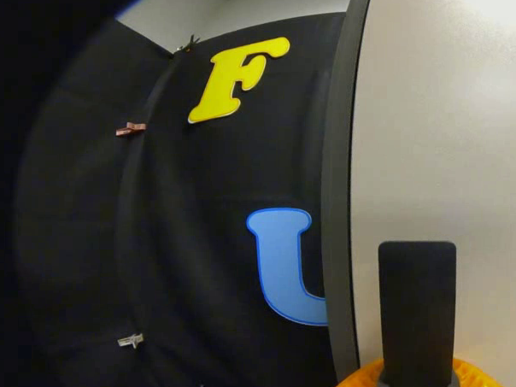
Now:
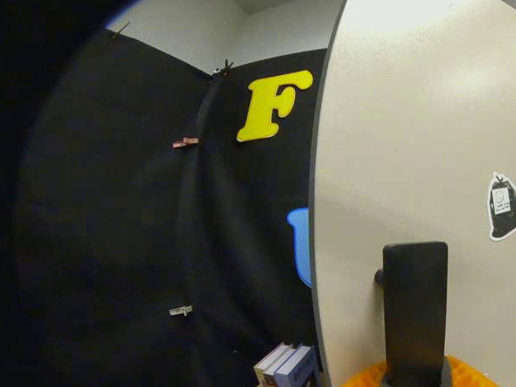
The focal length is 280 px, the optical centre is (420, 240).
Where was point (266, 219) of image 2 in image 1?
[222, 224]
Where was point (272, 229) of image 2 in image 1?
[231, 236]
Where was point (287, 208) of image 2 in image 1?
[249, 208]
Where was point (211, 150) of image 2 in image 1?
[158, 138]
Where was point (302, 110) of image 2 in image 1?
[274, 81]
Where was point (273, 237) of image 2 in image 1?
[233, 247]
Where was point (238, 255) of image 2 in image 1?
[189, 271]
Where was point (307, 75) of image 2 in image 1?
[283, 42]
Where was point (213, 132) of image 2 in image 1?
[163, 115]
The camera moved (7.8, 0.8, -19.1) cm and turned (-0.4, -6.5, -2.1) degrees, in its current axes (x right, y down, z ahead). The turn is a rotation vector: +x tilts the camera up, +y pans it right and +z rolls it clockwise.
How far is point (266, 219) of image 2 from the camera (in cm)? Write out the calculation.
Same point in image 1: (222, 224)
Lens distortion: too large to triangulate
Depth by eye ≈ 77.0 cm
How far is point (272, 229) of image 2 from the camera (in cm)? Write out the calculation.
Same point in image 1: (231, 236)
Lens distortion: too large to triangulate
Depth by eye ≈ 77.1 cm
